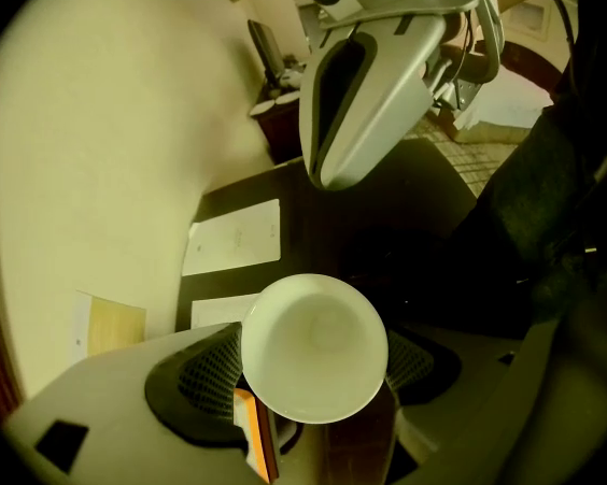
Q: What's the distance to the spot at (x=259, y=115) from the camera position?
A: 70.2 cm
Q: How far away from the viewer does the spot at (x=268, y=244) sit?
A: 24.6 cm
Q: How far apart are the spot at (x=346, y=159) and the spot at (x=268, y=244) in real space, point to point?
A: 19.7 cm
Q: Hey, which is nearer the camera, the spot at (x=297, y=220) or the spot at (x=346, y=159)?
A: the spot at (x=346, y=159)
